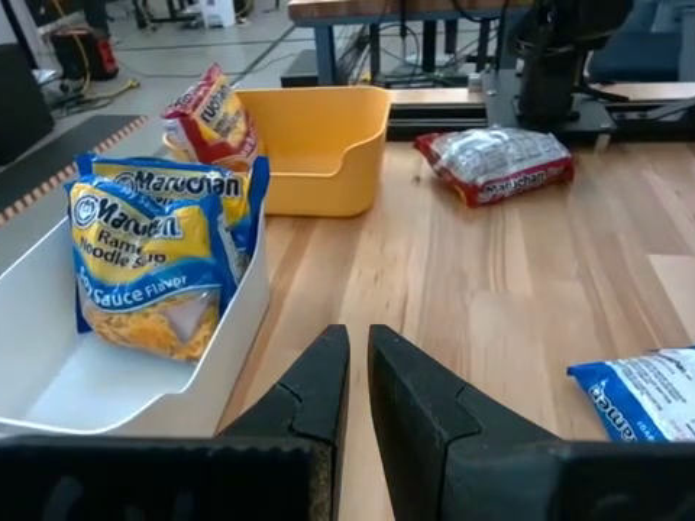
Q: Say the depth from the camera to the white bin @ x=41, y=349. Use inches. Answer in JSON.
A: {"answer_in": 11.5}
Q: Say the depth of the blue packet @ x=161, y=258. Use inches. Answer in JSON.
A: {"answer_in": 10.7}
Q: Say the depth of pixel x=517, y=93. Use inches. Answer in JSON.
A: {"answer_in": 23.2}
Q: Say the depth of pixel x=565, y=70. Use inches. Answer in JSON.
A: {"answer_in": 19.2}
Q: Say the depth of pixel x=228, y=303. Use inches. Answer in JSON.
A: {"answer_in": 11.1}
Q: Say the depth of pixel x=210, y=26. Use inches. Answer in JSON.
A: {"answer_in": 206.3}
